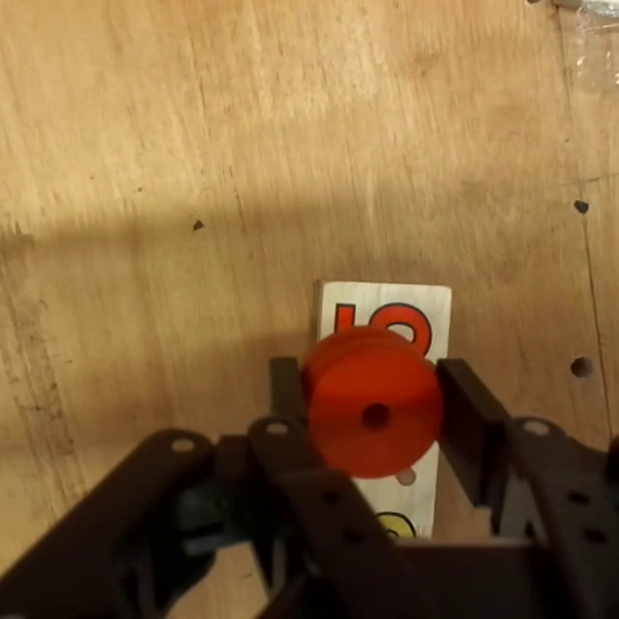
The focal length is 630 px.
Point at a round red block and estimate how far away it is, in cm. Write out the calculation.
Position in the image: (356, 447)
Endpoints: (365, 326), (383, 477)
Span in the image = √((383 - 365)² + (477 - 326)²) = 152 px
Actual span ≈ 4.0 cm
Depth = focal length × actual span / span in the image = 630 × 4.0 / 152 = 16.6 cm
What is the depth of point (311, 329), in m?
0.270
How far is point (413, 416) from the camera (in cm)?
15.9
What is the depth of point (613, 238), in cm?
27.1
